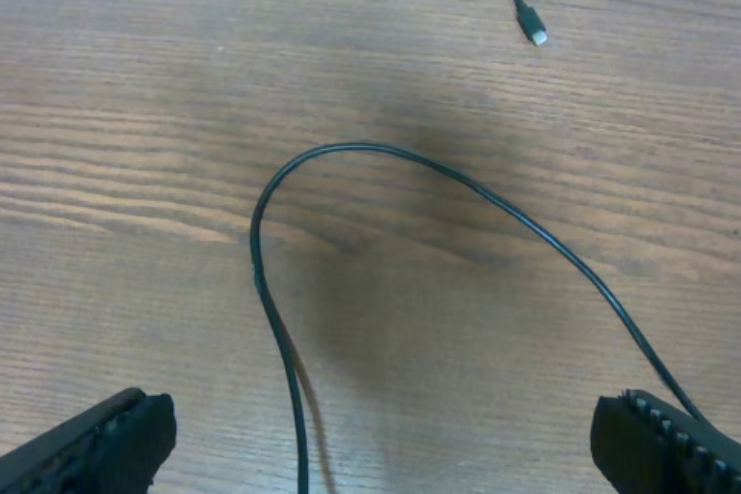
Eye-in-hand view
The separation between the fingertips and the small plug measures 31.3 centimeters.
